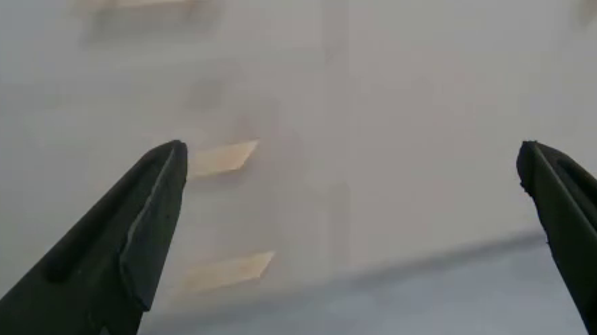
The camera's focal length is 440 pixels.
depth of the spot at pixel column 465, row 303: 904 millimetres
the spot at pixel column 476, row 230 depth value: 944 millimetres
the spot at pixel column 307, row 228 z-depth: 807 millimetres
the spot at pixel column 229, row 66 distance to camera: 580 millimetres
more distant: the spot at pixel column 189, row 116 or the spot at pixel column 167, row 314: the spot at pixel column 167, row 314
